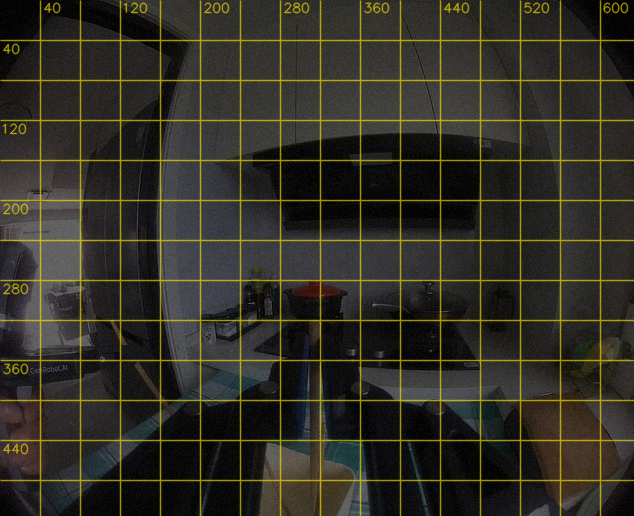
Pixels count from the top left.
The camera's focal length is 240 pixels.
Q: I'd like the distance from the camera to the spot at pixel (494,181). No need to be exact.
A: Approximately 34 in.
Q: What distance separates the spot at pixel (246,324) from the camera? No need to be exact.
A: Approximately 40 in.
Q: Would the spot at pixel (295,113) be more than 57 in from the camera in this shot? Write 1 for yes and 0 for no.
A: 0
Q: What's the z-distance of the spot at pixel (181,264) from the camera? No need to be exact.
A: Approximately 31 in.
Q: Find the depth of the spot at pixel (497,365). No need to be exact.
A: Approximately 22 in.
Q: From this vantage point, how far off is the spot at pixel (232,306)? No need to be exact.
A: Approximately 43 in.
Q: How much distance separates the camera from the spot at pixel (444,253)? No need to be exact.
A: Approximately 40 in.
